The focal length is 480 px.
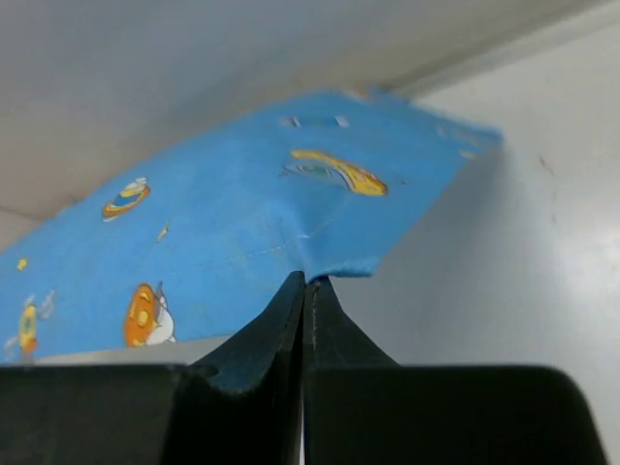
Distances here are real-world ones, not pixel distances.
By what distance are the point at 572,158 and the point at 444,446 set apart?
0.43m

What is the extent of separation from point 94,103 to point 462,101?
0.42 m

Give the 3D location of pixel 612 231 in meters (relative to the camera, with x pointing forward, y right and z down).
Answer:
(0.360, 0.236, 0.000)

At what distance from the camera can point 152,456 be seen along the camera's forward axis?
3.1cm

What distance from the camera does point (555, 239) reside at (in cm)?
38.3

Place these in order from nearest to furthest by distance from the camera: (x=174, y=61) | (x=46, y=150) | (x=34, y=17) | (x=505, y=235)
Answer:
(x=505, y=235) < (x=34, y=17) < (x=174, y=61) < (x=46, y=150)

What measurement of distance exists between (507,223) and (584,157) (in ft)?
0.27

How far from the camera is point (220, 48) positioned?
19.26 inches

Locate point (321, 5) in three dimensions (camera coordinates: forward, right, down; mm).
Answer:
(437, 11, -213)

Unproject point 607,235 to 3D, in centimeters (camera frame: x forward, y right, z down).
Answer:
(36.1, 23.3, 0.2)

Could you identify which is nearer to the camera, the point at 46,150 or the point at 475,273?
the point at 475,273

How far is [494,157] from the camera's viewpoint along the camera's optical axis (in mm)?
432

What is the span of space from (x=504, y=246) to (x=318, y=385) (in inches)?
16.06

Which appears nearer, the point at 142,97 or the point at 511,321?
the point at 511,321

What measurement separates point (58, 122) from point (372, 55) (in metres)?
0.40

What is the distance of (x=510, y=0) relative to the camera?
431 millimetres

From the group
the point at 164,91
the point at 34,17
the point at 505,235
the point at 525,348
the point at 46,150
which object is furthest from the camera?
the point at 46,150

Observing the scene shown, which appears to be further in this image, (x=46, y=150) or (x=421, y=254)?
(x=46, y=150)

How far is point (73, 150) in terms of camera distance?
0.67 meters

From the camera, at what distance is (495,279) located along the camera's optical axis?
40.2 centimetres

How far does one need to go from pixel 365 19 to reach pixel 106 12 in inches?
9.64

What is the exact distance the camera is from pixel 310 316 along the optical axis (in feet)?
0.35

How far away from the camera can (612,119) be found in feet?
1.25
